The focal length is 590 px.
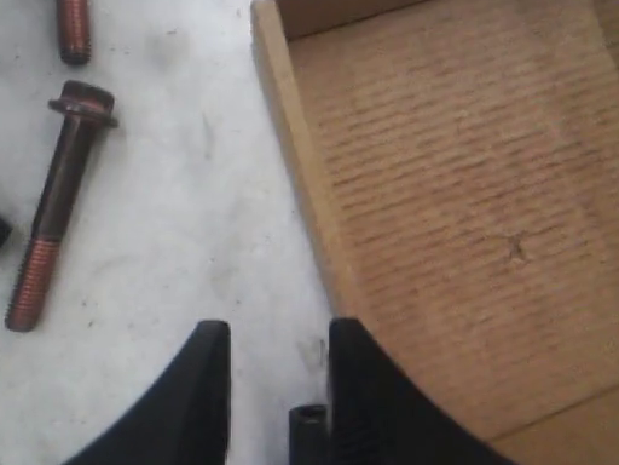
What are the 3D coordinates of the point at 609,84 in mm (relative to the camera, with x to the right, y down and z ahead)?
(106, -53, 214)

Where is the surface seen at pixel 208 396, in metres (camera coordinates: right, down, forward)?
(-0.015, 0.024, 0.089)

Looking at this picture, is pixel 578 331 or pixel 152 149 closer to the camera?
pixel 152 149

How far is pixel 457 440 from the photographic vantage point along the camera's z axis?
0.078 meters

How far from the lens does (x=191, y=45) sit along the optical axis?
188 millimetres

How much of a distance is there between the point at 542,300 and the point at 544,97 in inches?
2.76

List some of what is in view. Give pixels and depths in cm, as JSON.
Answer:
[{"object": "sleeve", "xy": [308, 454], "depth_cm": 17.9}, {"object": "cardboard box", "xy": [473, 176], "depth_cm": 20.5}]

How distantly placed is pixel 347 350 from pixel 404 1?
14.1 centimetres

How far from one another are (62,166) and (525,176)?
151 mm

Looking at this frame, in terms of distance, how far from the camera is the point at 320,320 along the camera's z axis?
196 mm

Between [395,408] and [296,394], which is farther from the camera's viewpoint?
[296,394]

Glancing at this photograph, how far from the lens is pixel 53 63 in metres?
0.180

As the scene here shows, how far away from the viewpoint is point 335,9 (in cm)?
19.3

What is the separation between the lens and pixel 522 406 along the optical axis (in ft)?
0.674

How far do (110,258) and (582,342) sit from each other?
159 mm

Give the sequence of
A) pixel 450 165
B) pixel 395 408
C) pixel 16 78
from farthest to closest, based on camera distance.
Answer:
pixel 450 165 → pixel 16 78 → pixel 395 408

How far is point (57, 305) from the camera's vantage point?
0.180m

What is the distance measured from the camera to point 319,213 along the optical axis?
0.510 ft
